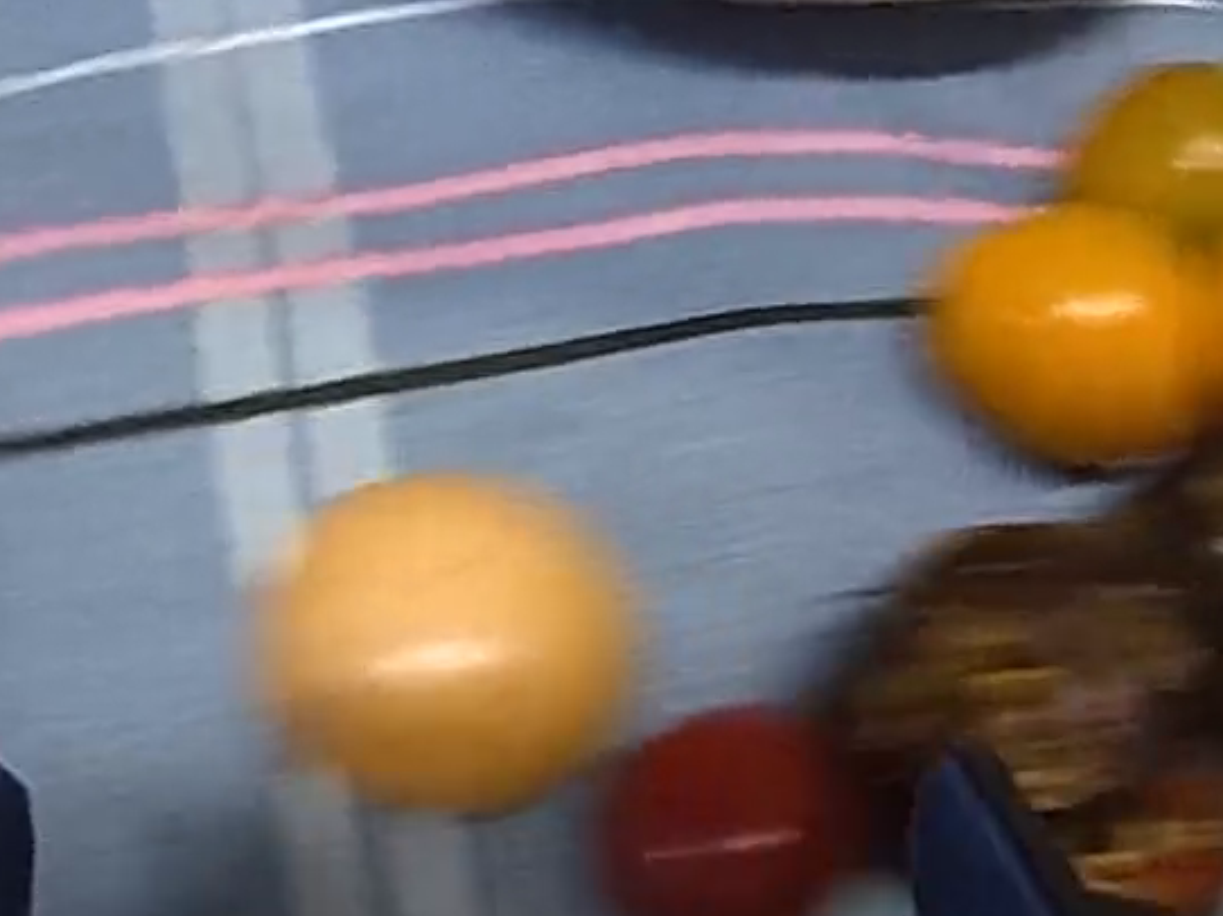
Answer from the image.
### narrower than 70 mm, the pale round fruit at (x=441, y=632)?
yes

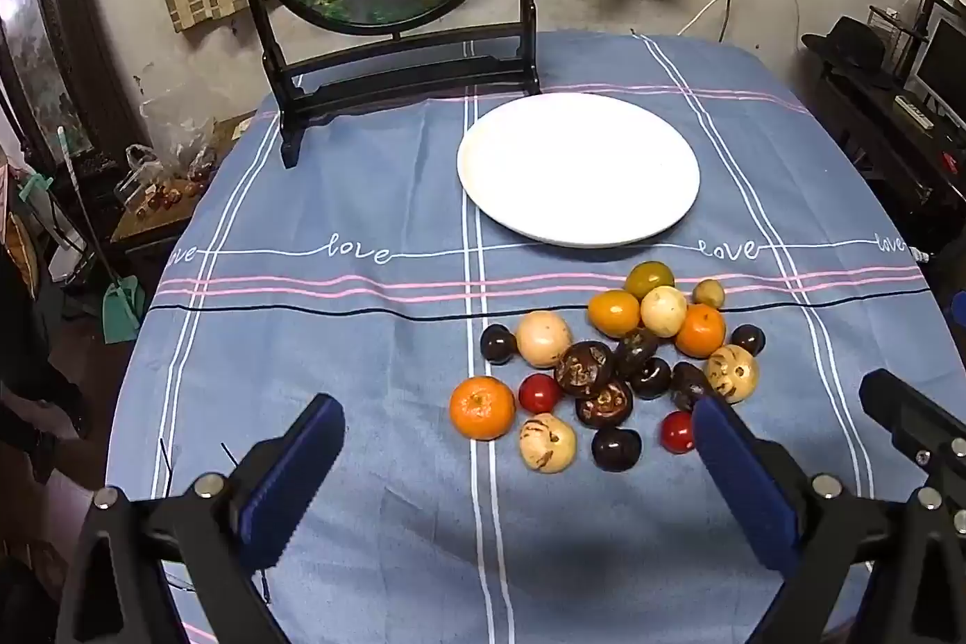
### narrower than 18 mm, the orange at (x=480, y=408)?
no

